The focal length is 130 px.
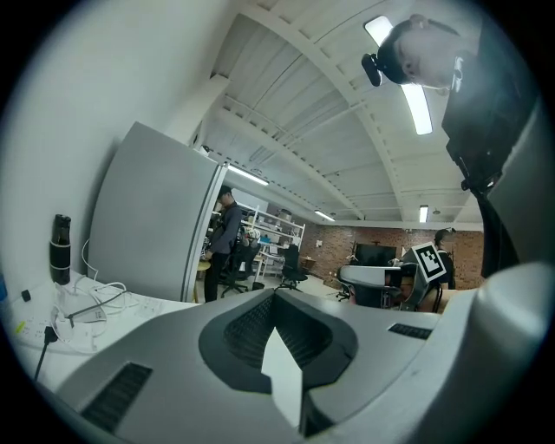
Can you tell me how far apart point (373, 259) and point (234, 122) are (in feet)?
15.649

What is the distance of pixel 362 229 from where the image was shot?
13.568ft

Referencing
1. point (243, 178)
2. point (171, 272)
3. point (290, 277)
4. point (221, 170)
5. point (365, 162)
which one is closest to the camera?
point (171, 272)

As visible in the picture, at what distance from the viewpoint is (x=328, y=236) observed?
483.2 centimetres

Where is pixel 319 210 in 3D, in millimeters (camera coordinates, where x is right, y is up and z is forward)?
(1510, 417, 4550)

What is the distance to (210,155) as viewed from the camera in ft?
10.254

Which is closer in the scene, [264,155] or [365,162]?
[365,162]

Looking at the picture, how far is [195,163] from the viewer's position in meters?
0.571

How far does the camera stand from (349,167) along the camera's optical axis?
2.437 metres

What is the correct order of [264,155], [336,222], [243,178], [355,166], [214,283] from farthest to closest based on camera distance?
[336,222] > [243,178] > [264,155] > [355,166] > [214,283]

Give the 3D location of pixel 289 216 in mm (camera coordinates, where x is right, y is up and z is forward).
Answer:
(387, 182, 4272)

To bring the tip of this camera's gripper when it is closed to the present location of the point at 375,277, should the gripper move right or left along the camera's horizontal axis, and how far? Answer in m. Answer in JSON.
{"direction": "right", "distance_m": 0.150}

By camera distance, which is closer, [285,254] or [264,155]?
[264,155]

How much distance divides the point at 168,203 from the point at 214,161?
324mm

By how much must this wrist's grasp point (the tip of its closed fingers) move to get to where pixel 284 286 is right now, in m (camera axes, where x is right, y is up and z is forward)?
(0.184, -1.623, 3.060)

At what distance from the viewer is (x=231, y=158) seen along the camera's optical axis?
10.468 ft

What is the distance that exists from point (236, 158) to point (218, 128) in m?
1.013

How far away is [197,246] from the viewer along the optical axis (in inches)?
23.74

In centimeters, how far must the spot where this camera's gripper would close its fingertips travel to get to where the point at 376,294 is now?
17.6

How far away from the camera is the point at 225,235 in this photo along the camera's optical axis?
1420 millimetres

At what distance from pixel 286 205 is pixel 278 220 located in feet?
2.342

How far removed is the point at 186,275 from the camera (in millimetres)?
572

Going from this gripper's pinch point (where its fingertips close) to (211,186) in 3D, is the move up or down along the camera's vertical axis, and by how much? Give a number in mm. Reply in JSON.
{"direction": "up", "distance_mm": 246}

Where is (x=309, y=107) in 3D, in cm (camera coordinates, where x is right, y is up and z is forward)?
(43.7, 157.4, 143.8)

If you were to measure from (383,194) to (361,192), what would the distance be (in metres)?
0.614

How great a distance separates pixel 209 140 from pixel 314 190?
3.145 metres

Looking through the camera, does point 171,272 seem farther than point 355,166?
No
